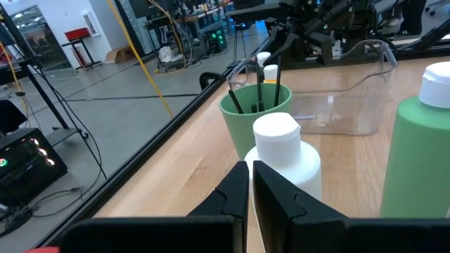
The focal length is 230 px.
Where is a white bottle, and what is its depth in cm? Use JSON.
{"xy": [291, 157], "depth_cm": 13.4}
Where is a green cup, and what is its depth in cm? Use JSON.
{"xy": [240, 121], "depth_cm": 25.1}
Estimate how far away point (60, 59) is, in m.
5.476
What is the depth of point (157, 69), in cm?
461.6
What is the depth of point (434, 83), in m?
0.144
